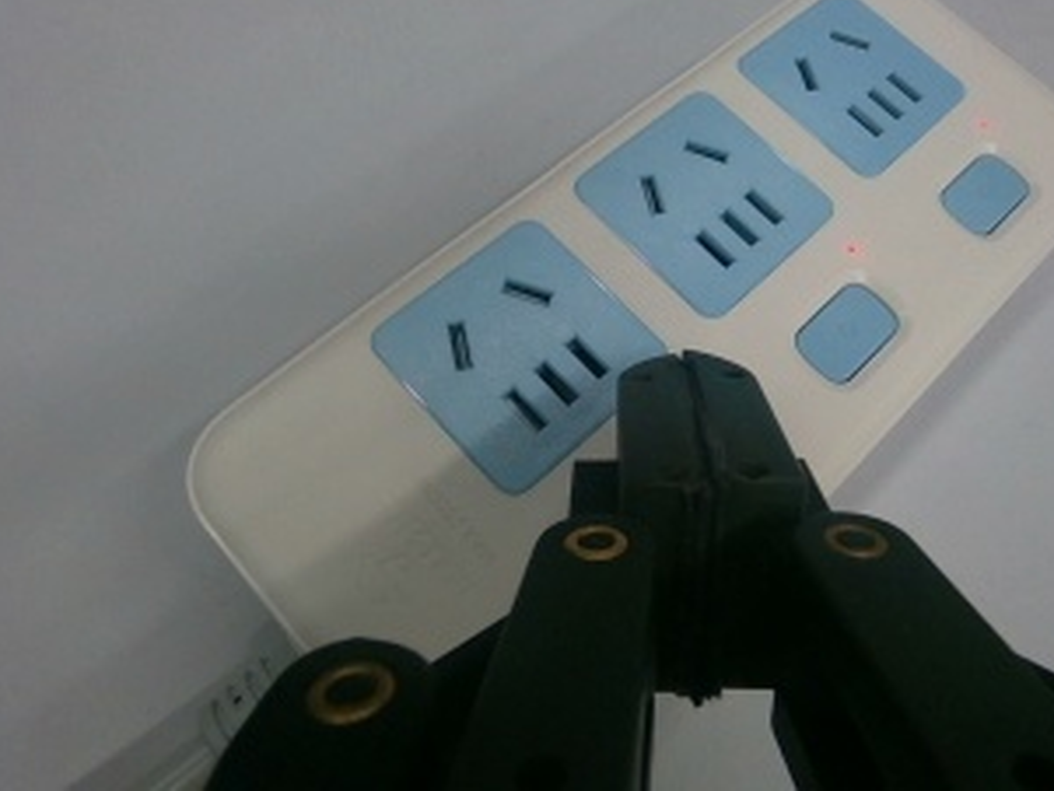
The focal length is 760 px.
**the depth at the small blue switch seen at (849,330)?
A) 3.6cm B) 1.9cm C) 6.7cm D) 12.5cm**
D)

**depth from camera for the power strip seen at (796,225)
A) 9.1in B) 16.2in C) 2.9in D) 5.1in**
D)

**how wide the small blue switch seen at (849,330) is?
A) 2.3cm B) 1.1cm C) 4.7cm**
B)

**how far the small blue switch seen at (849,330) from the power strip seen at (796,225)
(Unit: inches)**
0.8in

